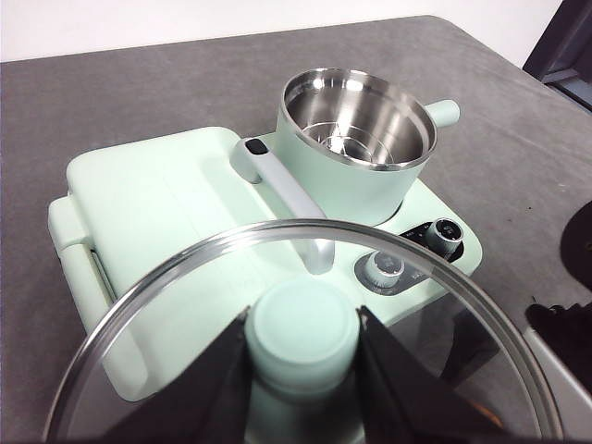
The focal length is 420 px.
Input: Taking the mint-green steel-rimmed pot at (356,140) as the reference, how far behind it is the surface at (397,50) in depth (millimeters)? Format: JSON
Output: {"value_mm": 371}
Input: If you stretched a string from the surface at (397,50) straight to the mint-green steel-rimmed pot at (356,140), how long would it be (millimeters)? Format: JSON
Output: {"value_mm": 467}
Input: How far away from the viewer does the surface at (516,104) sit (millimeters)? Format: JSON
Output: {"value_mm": 800}
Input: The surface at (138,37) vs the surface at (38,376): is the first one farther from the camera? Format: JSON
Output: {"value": true}
